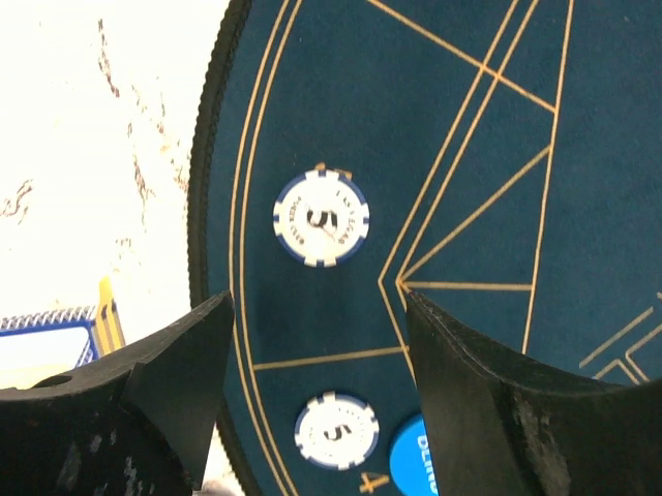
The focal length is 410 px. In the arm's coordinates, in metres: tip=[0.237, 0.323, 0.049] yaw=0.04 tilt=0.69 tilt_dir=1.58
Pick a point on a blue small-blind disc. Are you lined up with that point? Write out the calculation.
Blue small-blind disc: pixel (419, 455)
Spot straight below the gripper: (319, 283)
Error right in the picture ≈ 0.045 m
Error up in the picture ≈ -0.084 m
Picture right, in the arm's axes = (cos(yaw), sin(yaw)) = (cos(0.04), sin(0.04)) = (0.999, 0.040)
Picture up, in the arm's axes = (-sin(yaw), cos(yaw)) = (-0.040, 0.999)
Move = error right × picture right + error up × picture up = 0.045 × (0.999, 0.040) + (-0.084) × (-0.040, 0.999) = (0.048, -0.082) m
Target = tip + move = (0.237, 0.323) + (0.048, -0.082) = (0.285, 0.241) m
Distance to move = √(0.048² + (-0.082)²) = 0.095 m
Lined up (within 0.02 m)? 0.095 ≥ 0.02, so no
